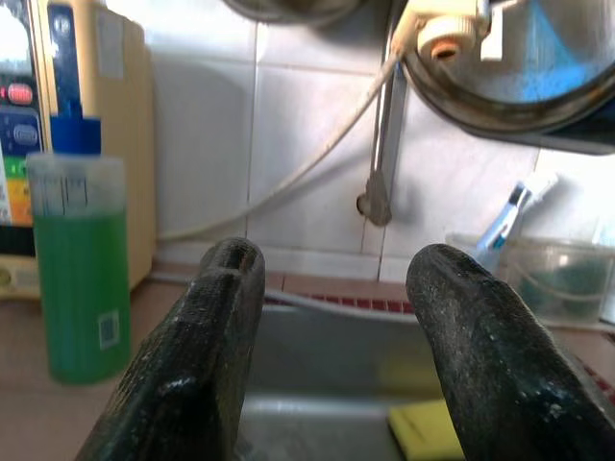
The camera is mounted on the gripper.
**What are the coordinates, in inches, of the yellow sponge in a camera-centered frame with axes x right, y down, z forward?**
[5.2, 9.3, 17.9]

**Along the camera axes (x right, y down, z forward), how far is the green soap bottle from the camera in each direction? Give signed values in inches.**
[-6.1, -1.1, 10.1]

